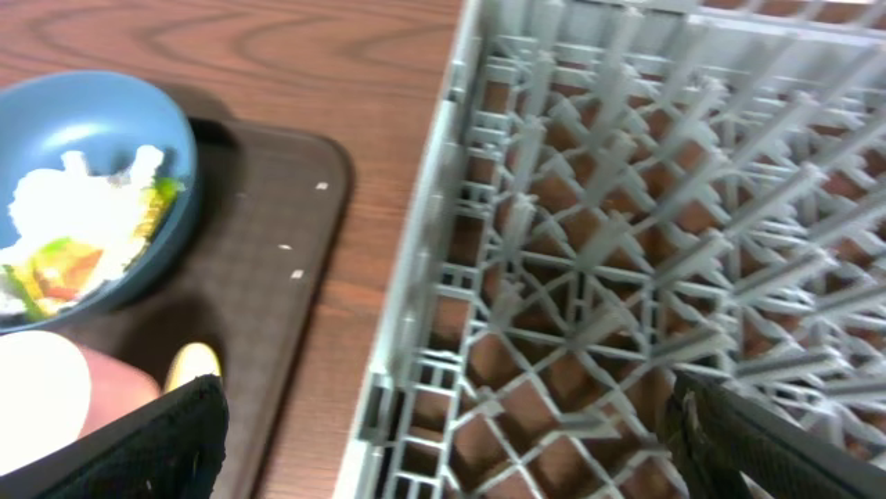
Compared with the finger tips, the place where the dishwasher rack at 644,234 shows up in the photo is higher.
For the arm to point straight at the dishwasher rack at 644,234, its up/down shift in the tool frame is 5.8 centimetres down.
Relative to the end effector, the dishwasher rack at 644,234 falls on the right.
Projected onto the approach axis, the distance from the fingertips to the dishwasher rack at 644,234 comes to 23.5 centimetres.
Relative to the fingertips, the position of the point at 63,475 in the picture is lower.
